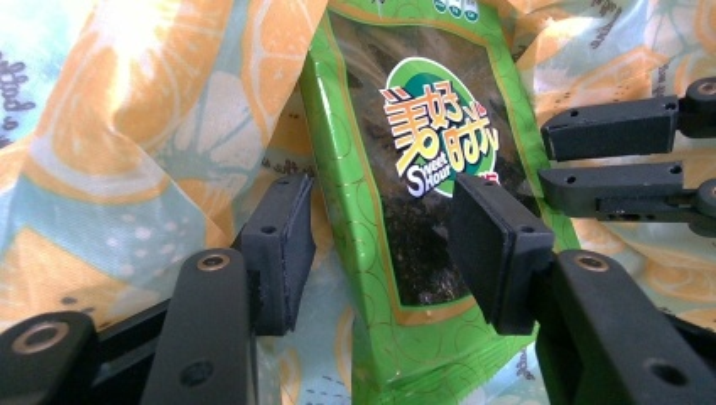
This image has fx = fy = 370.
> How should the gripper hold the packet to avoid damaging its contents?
Gently, without squeezing or crushing it.
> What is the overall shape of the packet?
The packet is a flat rectangle.
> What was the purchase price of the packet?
The photo cannot tell.
> Measure the straight-line distance from pixel 428,80 to the green seaweed snack packet near 406,169. I need it in meters. Format: JSON
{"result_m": 0.038}
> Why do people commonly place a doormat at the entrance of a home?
A doormat allows people to wipe dirt and moisture from their shoes before they enter.
